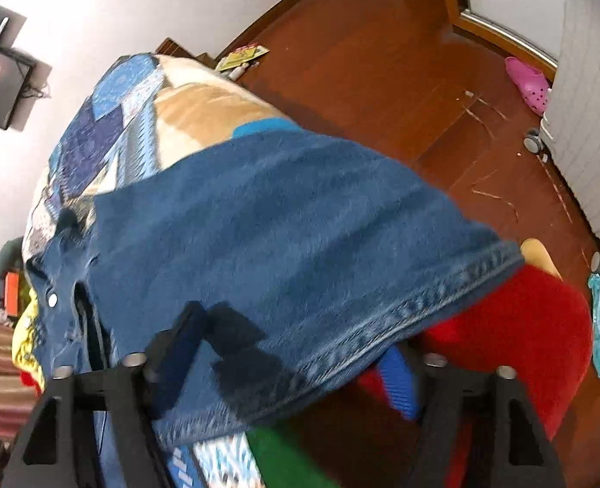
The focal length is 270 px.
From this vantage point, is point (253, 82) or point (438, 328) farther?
point (253, 82)

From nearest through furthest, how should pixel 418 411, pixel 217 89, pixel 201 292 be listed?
pixel 418 411
pixel 201 292
pixel 217 89

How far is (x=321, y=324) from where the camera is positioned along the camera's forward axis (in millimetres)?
93

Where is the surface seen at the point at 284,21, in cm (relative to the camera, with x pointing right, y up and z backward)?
(-5.8, 121.9, -108.9)

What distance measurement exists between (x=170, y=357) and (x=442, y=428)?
0.079 meters

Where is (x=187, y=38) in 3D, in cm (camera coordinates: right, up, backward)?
(-57.4, 109.4, -101.4)

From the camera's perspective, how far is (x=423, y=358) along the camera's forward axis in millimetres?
72

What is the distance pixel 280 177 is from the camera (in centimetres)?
12.9

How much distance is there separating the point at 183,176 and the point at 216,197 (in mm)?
39

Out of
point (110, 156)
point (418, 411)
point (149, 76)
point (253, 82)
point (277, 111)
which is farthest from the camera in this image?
point (253, 82)

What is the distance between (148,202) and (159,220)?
27mm

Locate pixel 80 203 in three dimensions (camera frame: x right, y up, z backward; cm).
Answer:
(-41.6, 7.5, -37.7)

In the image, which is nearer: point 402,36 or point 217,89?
point 217,89

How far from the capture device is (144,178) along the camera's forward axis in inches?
7.54

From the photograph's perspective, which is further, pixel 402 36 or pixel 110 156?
pixel 402 36

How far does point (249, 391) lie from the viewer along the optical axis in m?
0.083

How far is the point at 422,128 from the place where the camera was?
637 millimetres

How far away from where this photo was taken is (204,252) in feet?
0.419

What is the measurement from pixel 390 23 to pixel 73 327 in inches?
51.71

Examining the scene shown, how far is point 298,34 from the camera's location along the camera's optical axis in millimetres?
1000

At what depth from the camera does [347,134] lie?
2.462ft

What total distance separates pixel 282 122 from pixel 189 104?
116 millimetres

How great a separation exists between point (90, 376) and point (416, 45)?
3.599 feet
